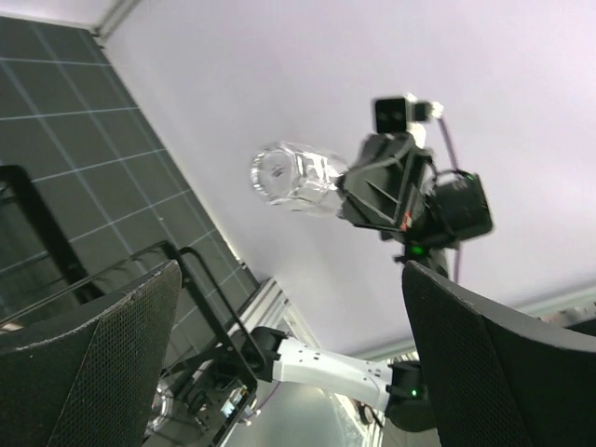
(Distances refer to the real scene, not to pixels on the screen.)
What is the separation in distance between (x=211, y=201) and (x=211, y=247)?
0.125 meters

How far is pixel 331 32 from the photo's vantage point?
711 mm

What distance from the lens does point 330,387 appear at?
1.993ft

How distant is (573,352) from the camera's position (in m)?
0.060

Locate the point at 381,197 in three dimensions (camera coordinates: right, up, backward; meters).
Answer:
(0.080, 0.027, -0.353)

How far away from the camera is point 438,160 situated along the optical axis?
0.739 m

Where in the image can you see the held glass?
(298, 177)

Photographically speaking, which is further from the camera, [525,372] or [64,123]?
[64,123]

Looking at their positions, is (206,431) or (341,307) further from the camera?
(341,307)

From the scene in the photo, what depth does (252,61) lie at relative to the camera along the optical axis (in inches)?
30.63

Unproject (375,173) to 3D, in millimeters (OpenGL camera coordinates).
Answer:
(73, 49, -346)

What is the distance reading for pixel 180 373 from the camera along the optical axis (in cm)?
63.0

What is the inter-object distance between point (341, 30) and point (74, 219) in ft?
1.942

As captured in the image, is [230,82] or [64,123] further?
[230,82]

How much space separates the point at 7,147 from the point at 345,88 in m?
0.594

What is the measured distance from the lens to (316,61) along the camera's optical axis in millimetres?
739

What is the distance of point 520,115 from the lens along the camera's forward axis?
66.5 cm

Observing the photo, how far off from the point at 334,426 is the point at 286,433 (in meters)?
0.198
